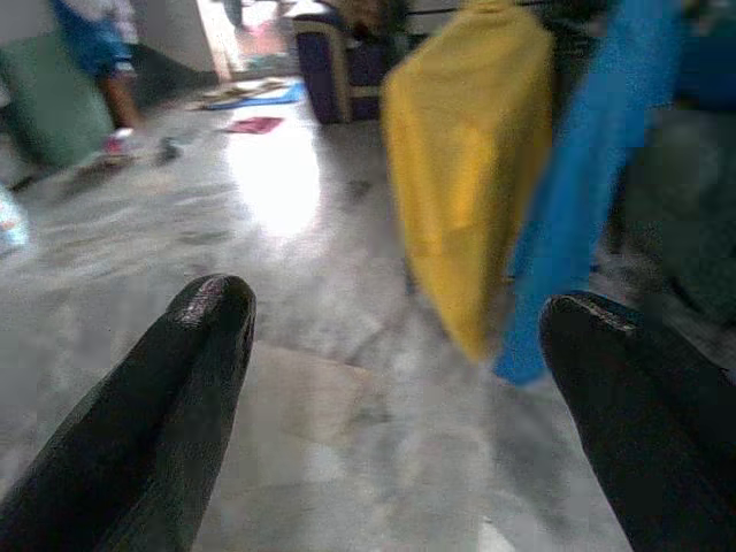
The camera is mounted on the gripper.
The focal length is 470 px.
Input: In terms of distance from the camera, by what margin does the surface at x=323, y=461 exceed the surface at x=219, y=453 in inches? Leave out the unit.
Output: 31.3
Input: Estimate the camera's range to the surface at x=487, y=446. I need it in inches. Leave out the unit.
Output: 34.6
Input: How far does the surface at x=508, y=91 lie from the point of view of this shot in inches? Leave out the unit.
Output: 23.5
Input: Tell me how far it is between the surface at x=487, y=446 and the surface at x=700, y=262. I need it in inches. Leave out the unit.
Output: 24.1
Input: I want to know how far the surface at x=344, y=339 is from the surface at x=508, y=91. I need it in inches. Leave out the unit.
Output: 27.3
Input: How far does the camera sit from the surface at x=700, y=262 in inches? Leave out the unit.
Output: 39.6
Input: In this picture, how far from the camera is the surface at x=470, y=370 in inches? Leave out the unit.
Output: 40.0
